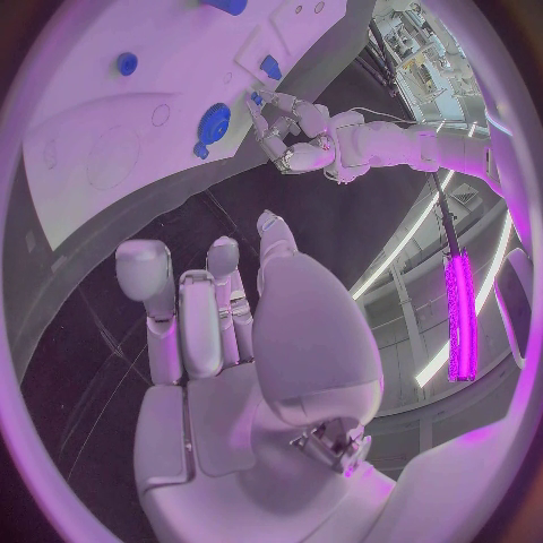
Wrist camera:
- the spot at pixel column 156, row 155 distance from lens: 15.1 cm.
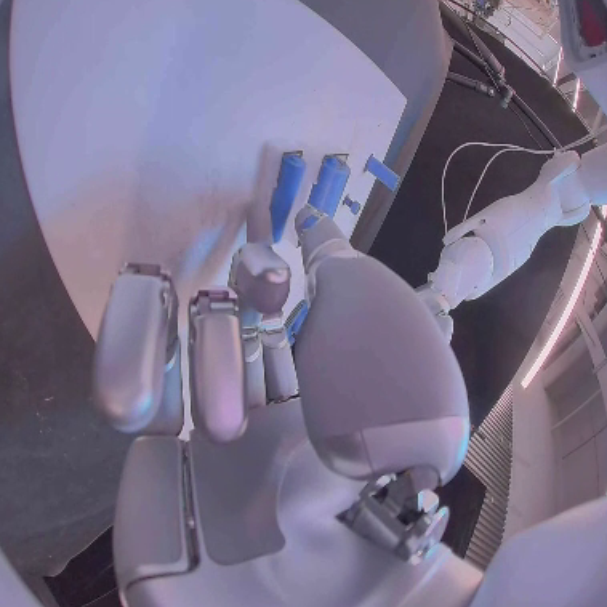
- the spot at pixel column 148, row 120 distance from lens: 5.4 cm.
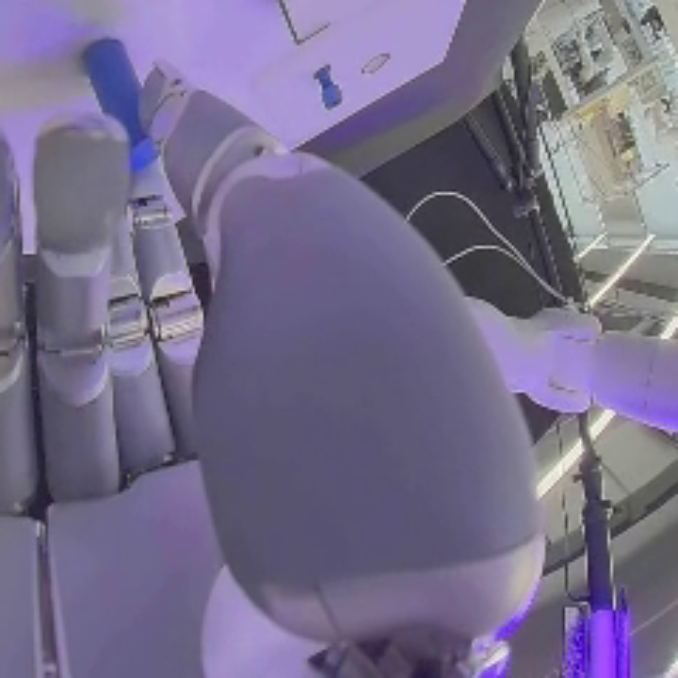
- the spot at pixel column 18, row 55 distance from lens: 8.4 cm.
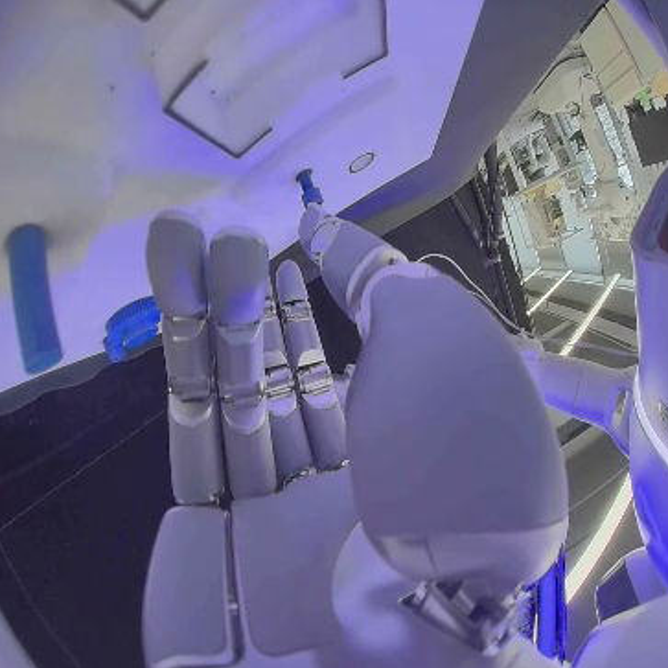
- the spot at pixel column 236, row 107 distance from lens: 6.4 cm.
